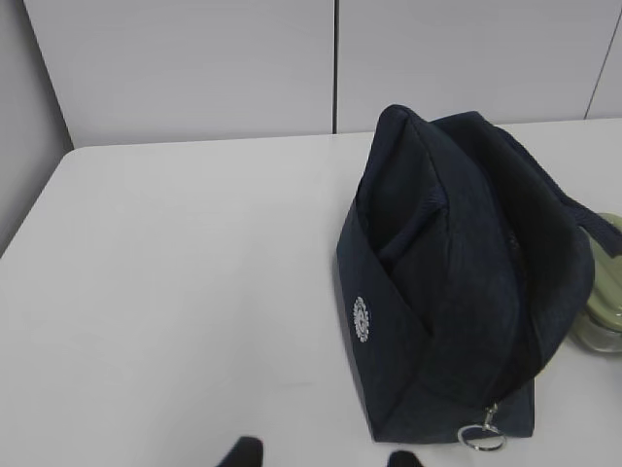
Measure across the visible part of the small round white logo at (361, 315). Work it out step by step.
Actual span ≈ 3.2 cm
Opposite edges: (359, 297), (364, 341)
Apparent span = √((364 - 359)² + (341 - 297)²) = 44 px
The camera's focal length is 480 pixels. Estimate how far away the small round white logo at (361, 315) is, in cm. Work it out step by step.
Distance from the camera = focal length × actual span / apparent span = 480 × 3.2 / 44 = 34.9 cm
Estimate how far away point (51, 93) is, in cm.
59.7
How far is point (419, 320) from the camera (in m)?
0.27
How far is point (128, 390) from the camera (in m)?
0.36
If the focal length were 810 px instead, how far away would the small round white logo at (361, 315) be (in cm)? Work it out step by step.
Distance from the camera = focal length × actual span / apparent span = 810 × 3.2 / 44 = 58.9 cm
